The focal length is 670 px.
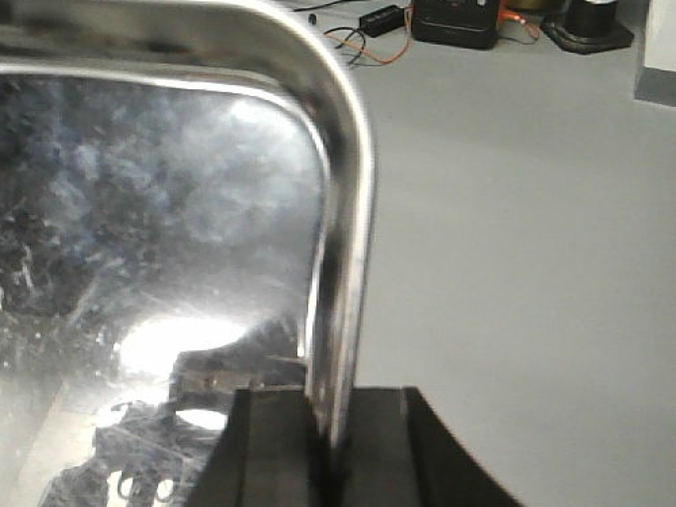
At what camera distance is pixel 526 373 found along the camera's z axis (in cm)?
142.4

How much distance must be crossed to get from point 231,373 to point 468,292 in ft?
4.865

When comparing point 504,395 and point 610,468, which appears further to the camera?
point 504,395

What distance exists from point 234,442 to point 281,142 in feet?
0.306

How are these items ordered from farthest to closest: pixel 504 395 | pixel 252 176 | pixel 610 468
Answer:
pixel 504 395 → pixel 610 468 → pixel 252 176

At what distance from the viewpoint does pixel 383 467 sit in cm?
10.1

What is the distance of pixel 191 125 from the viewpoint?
182 millimetres

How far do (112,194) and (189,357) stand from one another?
50 millimetres

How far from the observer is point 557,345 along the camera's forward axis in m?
1.467

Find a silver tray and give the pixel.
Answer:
(88,221)

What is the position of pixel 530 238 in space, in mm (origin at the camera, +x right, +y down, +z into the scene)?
(408, -31, 1439)

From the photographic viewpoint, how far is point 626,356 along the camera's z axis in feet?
4.346

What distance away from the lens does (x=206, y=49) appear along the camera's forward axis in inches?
6.83

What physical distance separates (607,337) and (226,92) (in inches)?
51.66

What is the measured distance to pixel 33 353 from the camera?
0.609ft

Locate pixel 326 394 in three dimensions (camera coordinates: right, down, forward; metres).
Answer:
(-0.002, 0.025, 0.120)

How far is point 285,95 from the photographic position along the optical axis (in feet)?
0.585

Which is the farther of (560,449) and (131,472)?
(560,449)
